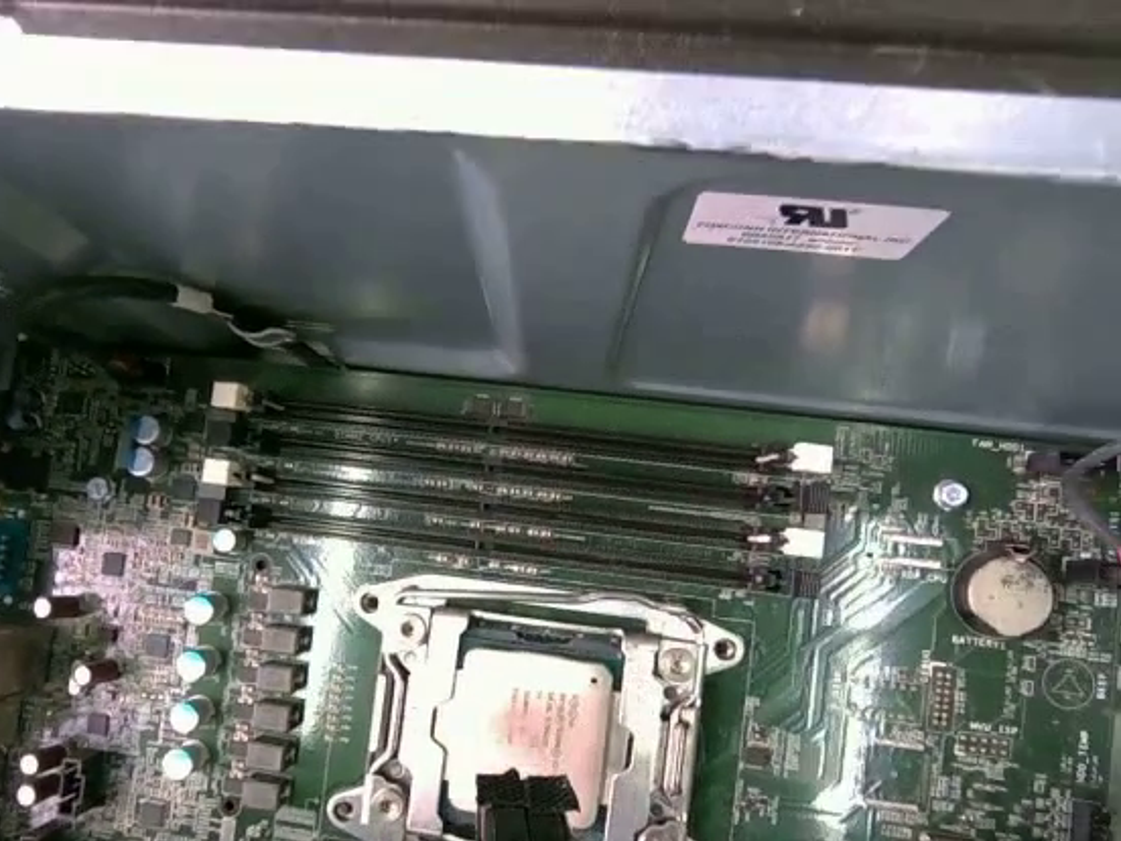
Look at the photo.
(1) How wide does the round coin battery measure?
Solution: Maybe 2.2 cm.
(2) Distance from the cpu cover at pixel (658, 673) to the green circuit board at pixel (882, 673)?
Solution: 5.8 cm or so.
